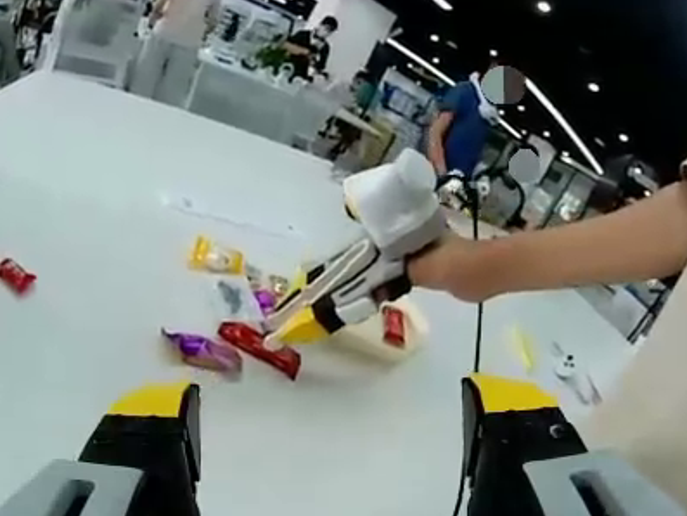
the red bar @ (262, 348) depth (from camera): 372 millimetres
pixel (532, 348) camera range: 743 millimetres
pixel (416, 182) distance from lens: 276 millimetres
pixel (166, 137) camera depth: 730 millimetres
